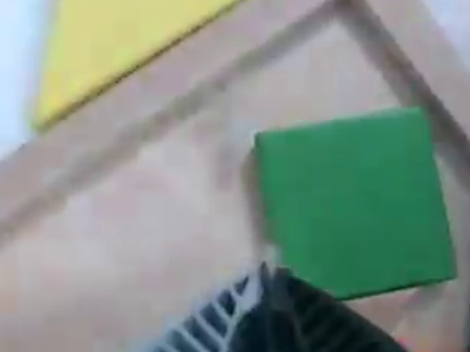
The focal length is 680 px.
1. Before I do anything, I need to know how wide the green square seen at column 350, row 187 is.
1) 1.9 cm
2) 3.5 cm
2) 3.5 cm
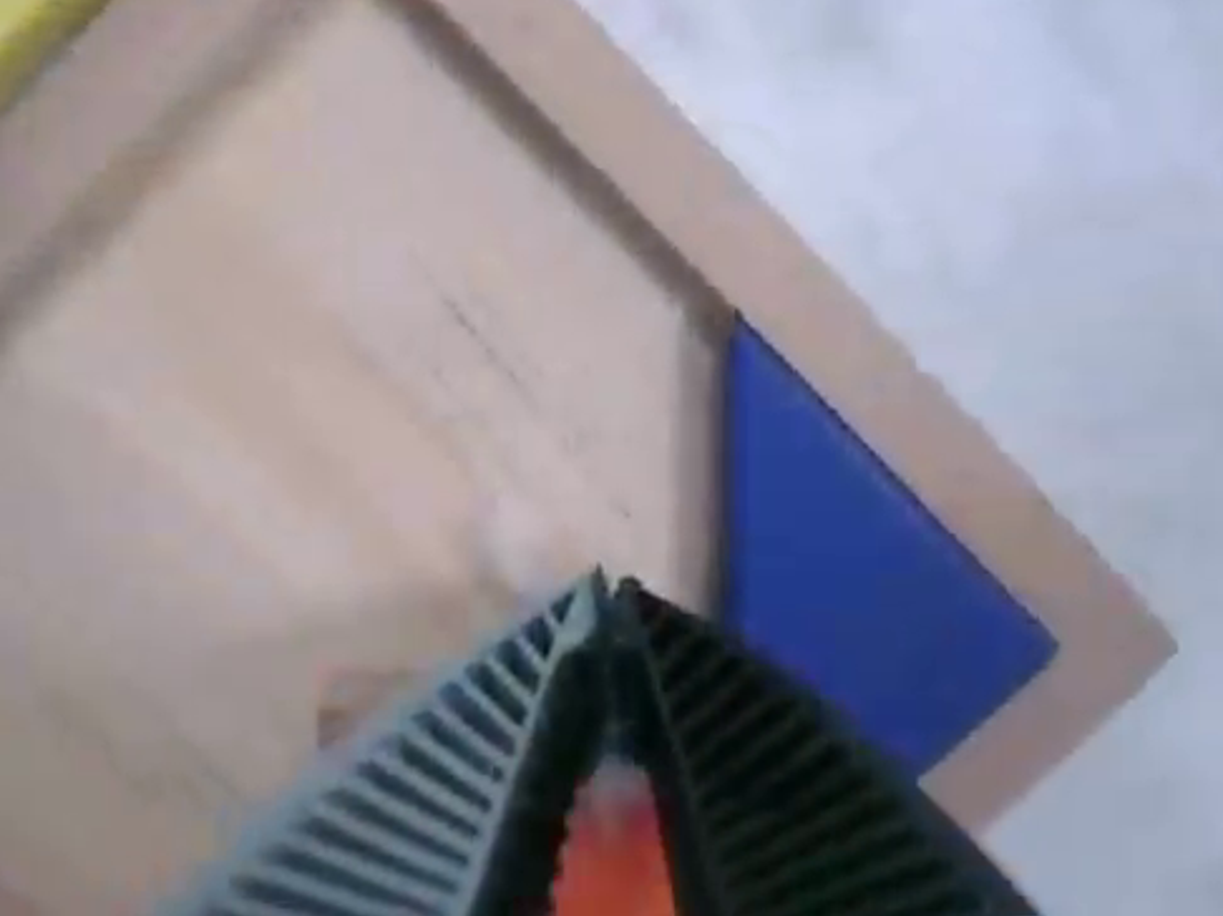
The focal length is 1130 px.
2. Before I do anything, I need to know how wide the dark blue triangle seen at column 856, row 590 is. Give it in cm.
2.3 cm
